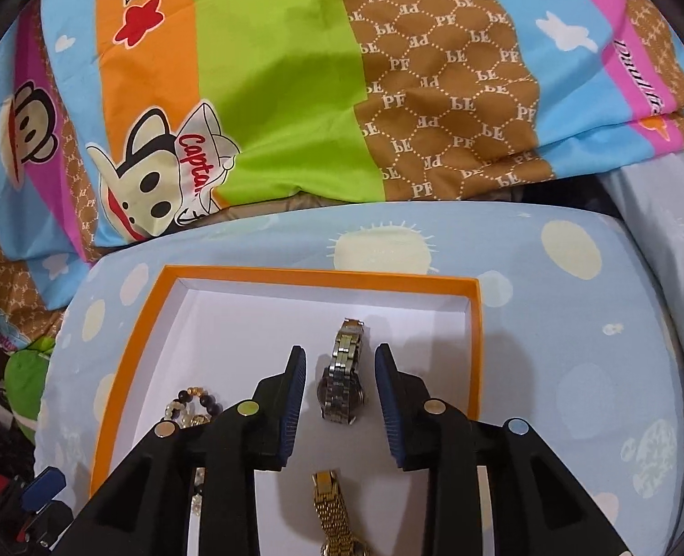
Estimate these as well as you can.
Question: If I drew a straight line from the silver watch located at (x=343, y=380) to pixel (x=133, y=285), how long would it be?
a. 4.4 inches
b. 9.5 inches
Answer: b

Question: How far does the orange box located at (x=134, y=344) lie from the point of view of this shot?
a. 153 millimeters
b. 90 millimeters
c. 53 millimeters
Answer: a

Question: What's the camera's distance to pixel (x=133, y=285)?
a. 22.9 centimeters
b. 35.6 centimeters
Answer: a

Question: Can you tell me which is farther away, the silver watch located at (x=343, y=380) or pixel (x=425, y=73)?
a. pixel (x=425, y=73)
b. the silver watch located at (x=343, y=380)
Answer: a

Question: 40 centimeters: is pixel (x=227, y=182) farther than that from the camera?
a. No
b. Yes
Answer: a

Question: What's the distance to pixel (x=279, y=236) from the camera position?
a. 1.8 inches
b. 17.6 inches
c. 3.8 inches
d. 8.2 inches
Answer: d

